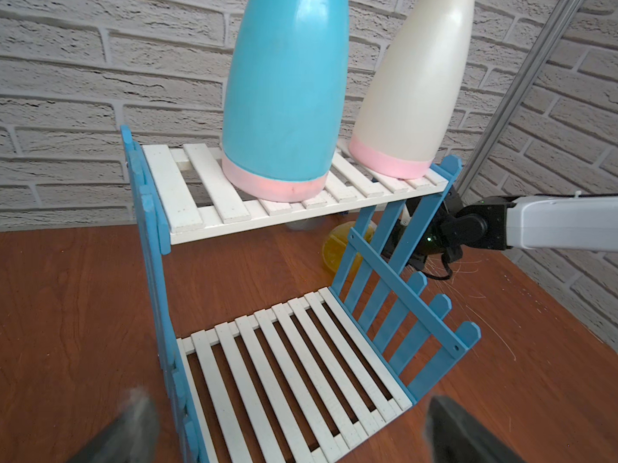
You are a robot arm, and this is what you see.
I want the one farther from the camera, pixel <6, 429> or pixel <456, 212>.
pixel <456, 212>
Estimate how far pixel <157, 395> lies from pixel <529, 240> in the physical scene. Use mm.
~501 millimetres
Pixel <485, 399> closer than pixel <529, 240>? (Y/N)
N
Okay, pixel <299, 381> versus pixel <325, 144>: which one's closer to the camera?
pixel <325, 144>
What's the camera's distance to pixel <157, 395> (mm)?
~341 millimetres
